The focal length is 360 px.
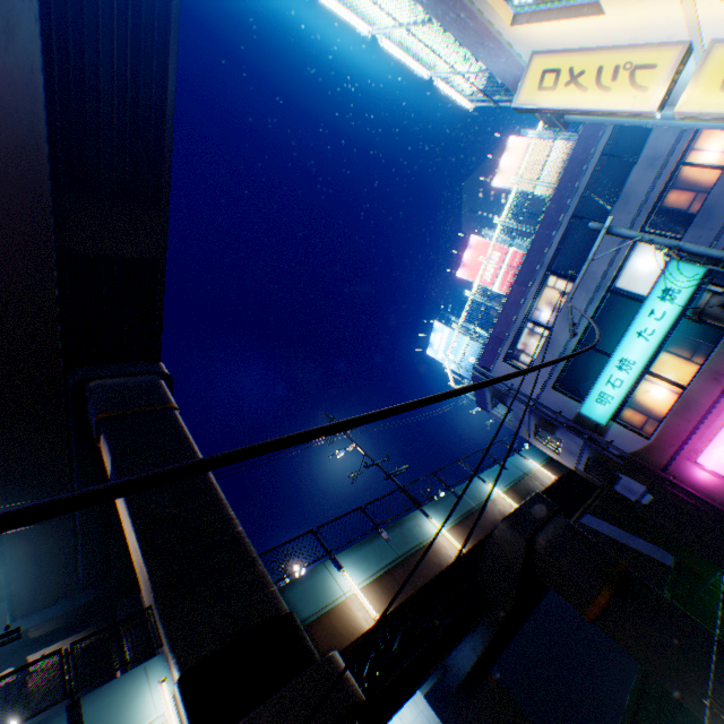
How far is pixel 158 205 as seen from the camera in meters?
16.8

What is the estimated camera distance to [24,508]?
690 millimetres

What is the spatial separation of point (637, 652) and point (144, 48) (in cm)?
2955

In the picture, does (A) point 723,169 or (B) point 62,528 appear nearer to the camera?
(A) point 723,169

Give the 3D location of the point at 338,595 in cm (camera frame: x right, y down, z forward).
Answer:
(-77, 773, 1198)

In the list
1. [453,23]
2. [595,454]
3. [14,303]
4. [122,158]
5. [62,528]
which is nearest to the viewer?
[453,23]

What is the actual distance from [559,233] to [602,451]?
11.0 metres

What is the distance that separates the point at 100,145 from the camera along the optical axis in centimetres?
1452

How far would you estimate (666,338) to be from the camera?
16.0m

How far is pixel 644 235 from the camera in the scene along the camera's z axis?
27.3 feet

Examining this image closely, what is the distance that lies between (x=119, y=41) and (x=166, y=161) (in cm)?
400

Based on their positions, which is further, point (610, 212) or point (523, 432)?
point (523, 432)

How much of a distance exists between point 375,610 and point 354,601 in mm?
719

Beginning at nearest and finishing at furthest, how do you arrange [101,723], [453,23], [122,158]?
1. [453,23]
2. [101,723]
3. [122,158]

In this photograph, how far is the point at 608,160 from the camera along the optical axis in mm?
17125

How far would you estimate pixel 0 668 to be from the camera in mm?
19406

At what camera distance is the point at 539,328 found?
19984mm

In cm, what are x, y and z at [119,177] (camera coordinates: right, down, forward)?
(-1033, -787, 1541)

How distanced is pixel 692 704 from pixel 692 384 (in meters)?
11.4

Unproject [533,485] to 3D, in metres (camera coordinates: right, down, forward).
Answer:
(9.80, 7.08, 20.70)

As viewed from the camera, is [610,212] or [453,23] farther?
[610,212]

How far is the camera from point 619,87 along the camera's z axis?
597cm

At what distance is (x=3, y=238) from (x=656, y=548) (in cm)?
5682
